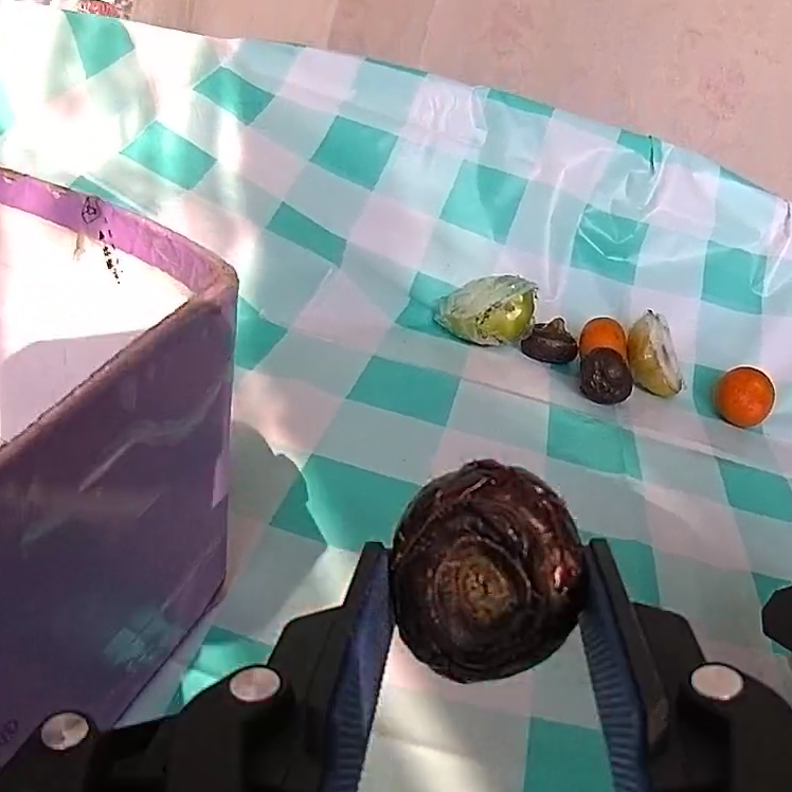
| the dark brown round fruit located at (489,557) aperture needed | 0.033 m. |
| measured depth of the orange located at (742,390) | 0.443 m. |
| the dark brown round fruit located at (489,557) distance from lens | 0.106 m. |
